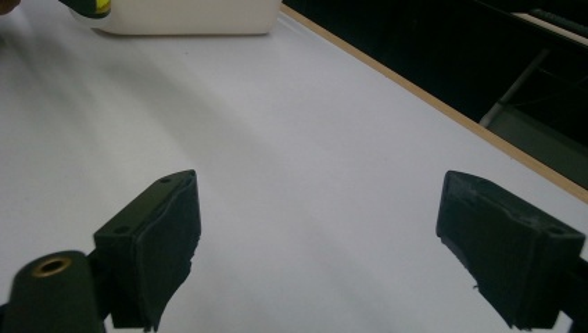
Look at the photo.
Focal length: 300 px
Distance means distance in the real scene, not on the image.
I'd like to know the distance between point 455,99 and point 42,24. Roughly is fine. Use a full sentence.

A straight line from point 455,99 to point 42,24 would be 166 centimeters long.

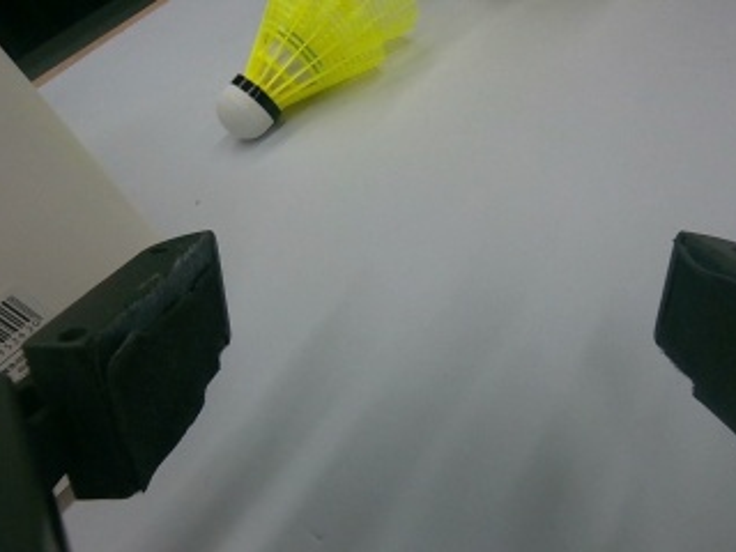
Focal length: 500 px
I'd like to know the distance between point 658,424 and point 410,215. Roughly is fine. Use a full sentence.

A straight line from point 658,424 to point 410,215 would be 11 centimeters long.

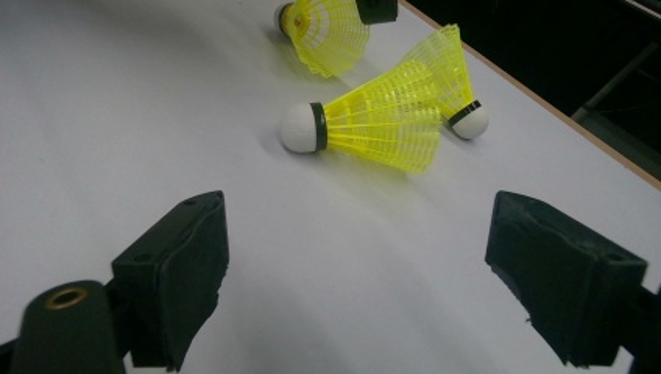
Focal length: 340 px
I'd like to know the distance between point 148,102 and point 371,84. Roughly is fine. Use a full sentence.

A straight line from point 148,102 to point 371,84 would be 12 centimeters long.

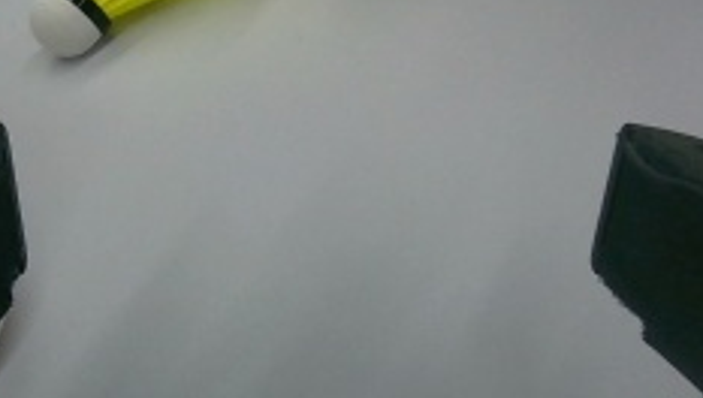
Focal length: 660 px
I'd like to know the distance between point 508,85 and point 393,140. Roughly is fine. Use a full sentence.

A straight line from point 508,85 to point 393,140 would be 4 centimeters long.

